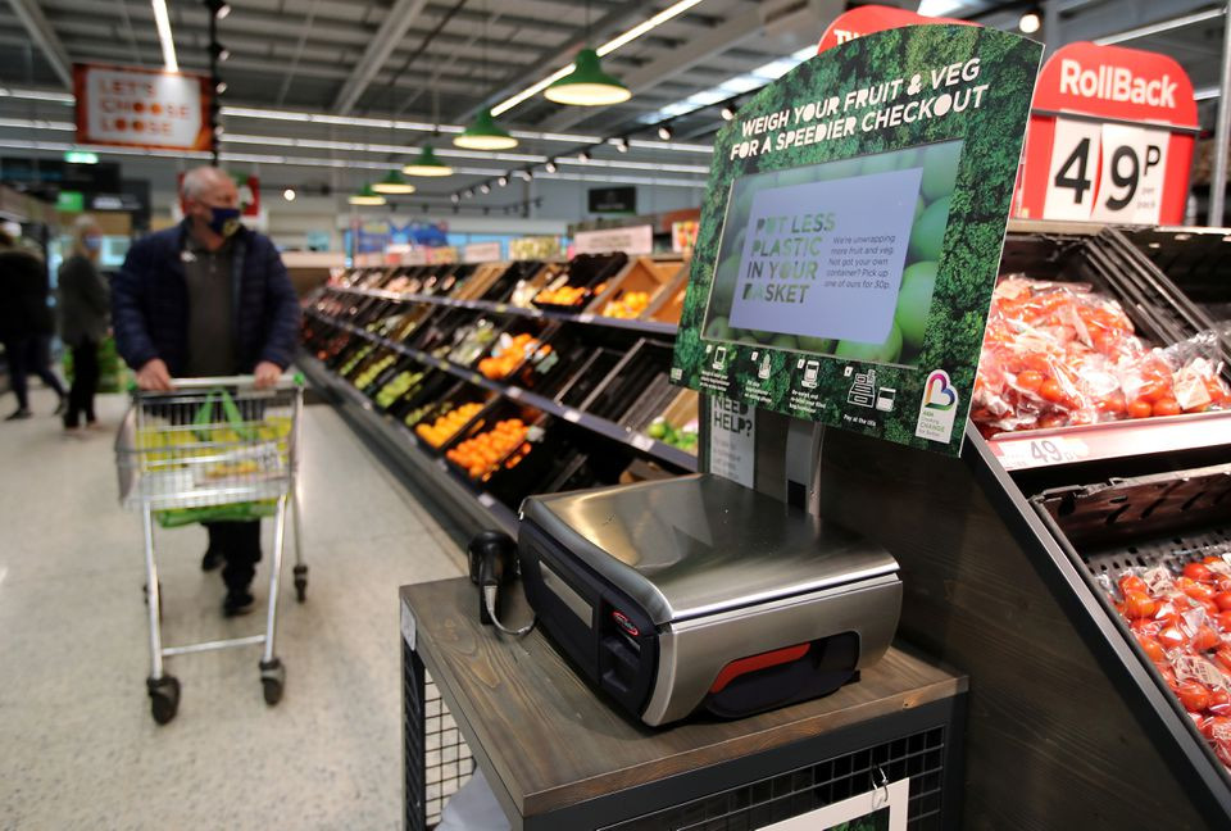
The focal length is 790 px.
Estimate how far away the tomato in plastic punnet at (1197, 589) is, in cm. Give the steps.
Edges: (1175, 583), (1214, 594)
Real size ≈ 6.7 cm
Apparent size = √((1214 − 1175)² + (594 − 583)²) = 41 px
Distance from the camera = focal length × real size ÷ apparent size = 790 × 6.7 ÷ 41 = 129.1 cm
